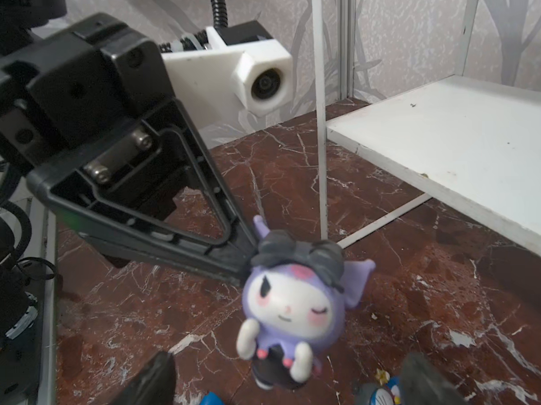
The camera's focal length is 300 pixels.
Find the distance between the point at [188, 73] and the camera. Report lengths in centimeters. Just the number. 16.2
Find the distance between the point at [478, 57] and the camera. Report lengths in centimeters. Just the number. 54.5
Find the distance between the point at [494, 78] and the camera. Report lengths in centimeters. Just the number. 53.4
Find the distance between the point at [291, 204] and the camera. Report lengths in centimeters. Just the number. 47.7
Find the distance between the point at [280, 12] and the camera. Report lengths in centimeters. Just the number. 68.3
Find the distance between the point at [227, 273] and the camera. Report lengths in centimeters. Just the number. 11.6
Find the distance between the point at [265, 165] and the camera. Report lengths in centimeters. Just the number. 58.2
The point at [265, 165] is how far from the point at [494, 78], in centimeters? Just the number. 44.8
